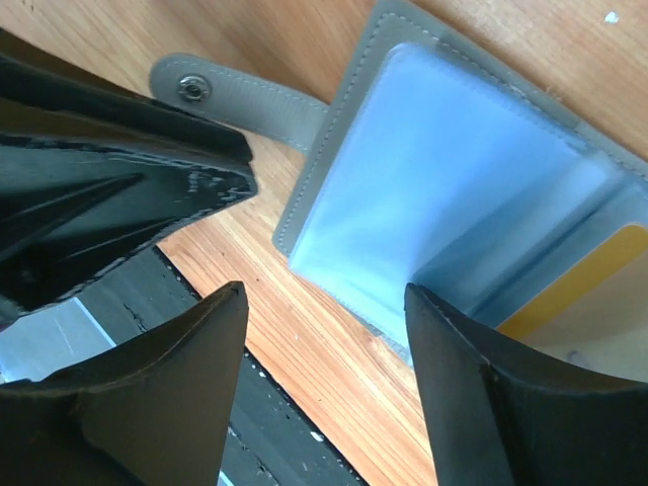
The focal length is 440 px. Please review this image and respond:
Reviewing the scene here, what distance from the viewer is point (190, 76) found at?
0.434ft

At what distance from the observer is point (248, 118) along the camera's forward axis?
14.4 cm

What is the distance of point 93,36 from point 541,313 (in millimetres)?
220

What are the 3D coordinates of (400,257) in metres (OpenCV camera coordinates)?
(0.024, 0.005, 0.138)

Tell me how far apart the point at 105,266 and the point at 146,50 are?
0.332 feet

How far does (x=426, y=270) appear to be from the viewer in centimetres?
13.6

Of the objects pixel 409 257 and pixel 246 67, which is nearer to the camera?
pixel 409 257

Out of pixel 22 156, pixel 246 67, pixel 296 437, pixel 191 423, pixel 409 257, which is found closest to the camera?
pixel 191 423

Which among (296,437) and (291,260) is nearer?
(291,260)

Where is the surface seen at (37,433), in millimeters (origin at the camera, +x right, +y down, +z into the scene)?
(-31, 21, 48)

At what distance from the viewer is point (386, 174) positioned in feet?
0.401

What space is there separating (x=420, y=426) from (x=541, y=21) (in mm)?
151

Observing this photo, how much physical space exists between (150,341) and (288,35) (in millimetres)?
105

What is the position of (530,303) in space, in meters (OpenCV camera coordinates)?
(0.056, 0.016, 0.117)

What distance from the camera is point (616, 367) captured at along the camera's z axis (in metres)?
0.108

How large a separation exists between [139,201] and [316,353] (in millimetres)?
106

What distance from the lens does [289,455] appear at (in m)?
0.247

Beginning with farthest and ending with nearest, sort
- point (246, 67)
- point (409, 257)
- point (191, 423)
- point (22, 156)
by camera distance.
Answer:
point (246, 67) > point (409, 257) > point (22, 156) > point (191, 423)

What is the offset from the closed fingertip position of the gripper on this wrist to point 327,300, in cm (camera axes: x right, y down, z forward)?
(0.5, 0.7, 3.2)

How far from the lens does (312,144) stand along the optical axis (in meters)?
0.146

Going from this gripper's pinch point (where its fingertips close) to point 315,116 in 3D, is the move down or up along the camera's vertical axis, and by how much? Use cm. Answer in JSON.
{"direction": "up", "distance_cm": 5.8}

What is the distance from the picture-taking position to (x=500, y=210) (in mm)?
113

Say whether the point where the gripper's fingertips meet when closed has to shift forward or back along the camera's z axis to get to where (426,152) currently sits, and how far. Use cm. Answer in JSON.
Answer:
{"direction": "back", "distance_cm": 3.6}

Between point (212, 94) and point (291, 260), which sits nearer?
point (212, 94)

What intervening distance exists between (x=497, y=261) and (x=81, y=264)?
0.126m

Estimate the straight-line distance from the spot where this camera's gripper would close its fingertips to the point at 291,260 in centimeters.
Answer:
1.9

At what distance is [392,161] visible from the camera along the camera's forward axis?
0.119 metres
